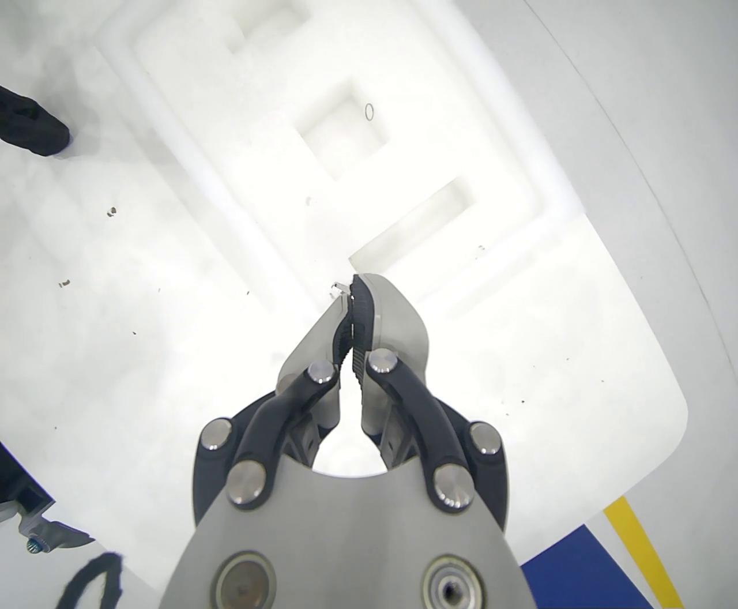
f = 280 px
> I'm trying to figure out if the surface at [597, 117] or the surface at [514, 338] is closer to the camera. Which?
the surface at [514, 338]
> depth of the surface at [555, 455] relative to the surface at [318, 121], how much more
2.9 inches
> the depth at the surface at [93, 402]?
9.8 inches
> Taking depth into account, what's the distance between the surface at [93, 402] and the surface at [318, 121]?
12.8 inches
> Let me know the depth of the surface at [594, 277].
9.2 inches
